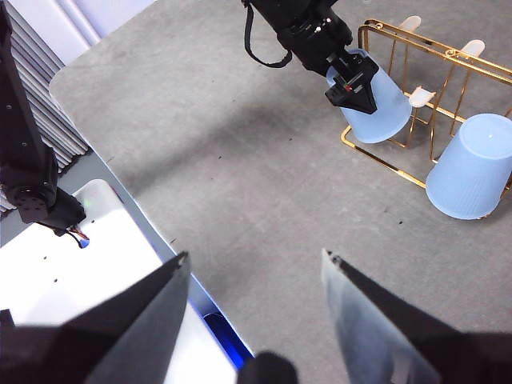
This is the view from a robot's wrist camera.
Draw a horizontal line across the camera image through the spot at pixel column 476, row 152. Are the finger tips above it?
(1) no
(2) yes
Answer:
1
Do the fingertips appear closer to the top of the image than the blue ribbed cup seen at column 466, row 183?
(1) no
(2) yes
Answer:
1
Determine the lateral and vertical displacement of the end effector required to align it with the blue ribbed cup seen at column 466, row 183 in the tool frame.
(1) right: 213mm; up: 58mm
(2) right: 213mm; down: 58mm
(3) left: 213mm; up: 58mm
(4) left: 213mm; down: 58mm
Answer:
2
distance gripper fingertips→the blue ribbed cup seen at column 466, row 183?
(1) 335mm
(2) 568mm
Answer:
1
